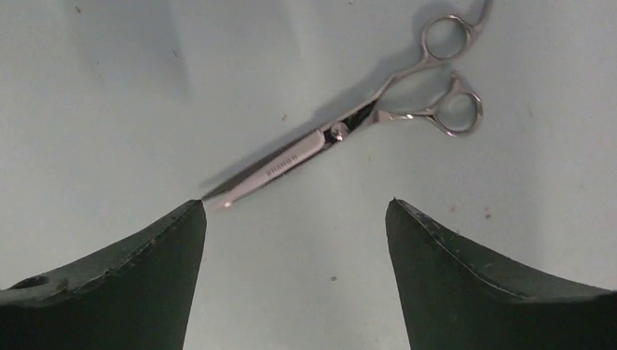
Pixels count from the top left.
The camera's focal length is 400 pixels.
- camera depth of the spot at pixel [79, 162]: 18 centimetres
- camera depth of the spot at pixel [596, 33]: 21 centimetres
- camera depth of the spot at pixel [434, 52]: 20 centimetres
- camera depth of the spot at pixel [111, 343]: 7 centimetres
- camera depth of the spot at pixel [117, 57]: 17 centimetres
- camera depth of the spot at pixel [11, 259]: 18 centimetres
